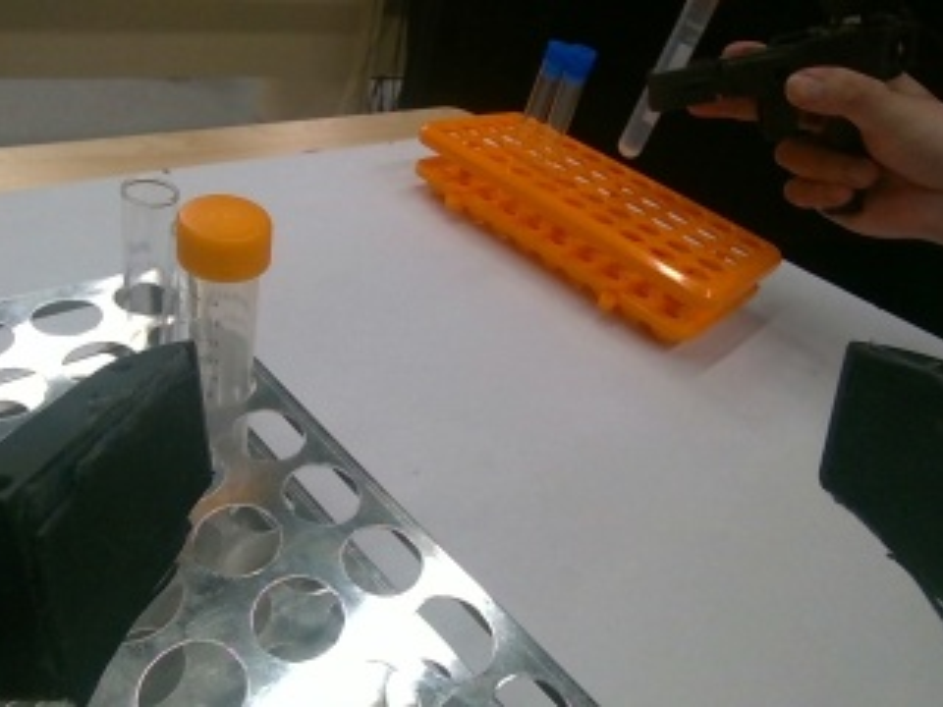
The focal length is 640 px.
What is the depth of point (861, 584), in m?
0.275
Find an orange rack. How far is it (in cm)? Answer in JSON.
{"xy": [667, 263], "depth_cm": 37.4}
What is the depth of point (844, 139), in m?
0.375
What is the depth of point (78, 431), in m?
0.066
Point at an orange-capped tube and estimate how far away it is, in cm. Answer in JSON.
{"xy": [225, 228], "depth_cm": 14.1}
